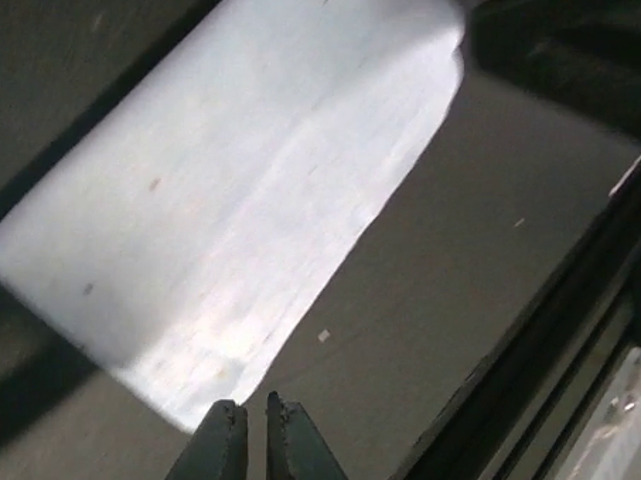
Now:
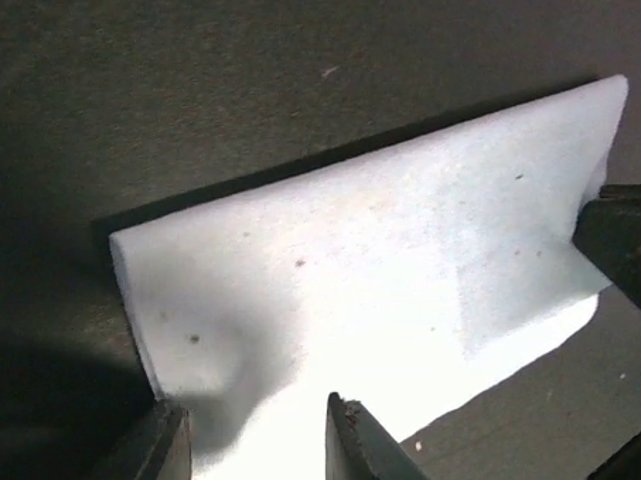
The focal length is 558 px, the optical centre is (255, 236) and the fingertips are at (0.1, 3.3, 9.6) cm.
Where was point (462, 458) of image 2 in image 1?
[376, 334]
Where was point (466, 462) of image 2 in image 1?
[382, 337]
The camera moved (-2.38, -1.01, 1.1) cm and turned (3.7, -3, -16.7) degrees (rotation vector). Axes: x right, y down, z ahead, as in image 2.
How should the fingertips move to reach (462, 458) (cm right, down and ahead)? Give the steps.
Same point in image 1: (376, 334)
Lens distortion: small
With the camera's turn undone = (376, 334) rotated by (-3.7, 3, 16.7) degrees = (369, 408)
Shift in x = 369 − 462 = -93 px
Pixels from centre = 369 − 255 = 114 px
Depth = (focal length × move right − pixels from centre × move ahead) / shift = (558 × (-2.38) − 114 × 1.1) / (-93) = (-1328.04 − 125.4) / (-93) = -1453.44 / (-93) = 15.6 cm
Right of the camera = (x − centre x) × depth / focal length = (462 − 255) × 15.6 / 558 = 5.8 cm
Down from the camera = (y − centre y) × depth / focal length = (458 − 236) × 15.6 / 558 = 6.2 cm
From the fingertips = (right, down, depth) − fingertips = (5.8, 6.2, 15.6) − (0.1, 3.3, 9.6) = (5.7, 2.9, 6.0) cm
Between the fingers? no
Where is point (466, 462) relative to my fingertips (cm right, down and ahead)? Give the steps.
Same point in image 1: (382, 337)
Lens distortion: small
With the camera's turn undone = (382, 337) rotated by (-3.7, 3, 16.7) degrees = (374, 413)
Shift in x = 374 − 466 = -92 px
Pixels from centre = 374 − 255 = 119 px
Depth = (focal length × move right − pixels from centre × move ahead) / shift = (558 × (-2.38) − 119 × 1.1) / (-92) = (-1328.04 − 130.9) / (-92) = -1458.94 / (-92) = 15.9 cm
Right of the camera = (x − centre x) × depth / focal length = (466 − 255) × 15.9 / 558 = 6.0 cm
Down from the camera = (y − centre y) × depth / focal length = (462 − 236) × 15.9 / 558 = 6.4 cm
From the fingertips = (right, down, depth) − fingertips = (6.0, 6.4, 15.9) − (0.1, 3.3, 9.6) = (5.9, 3.1, 6.3) cm
Between the fingers? no
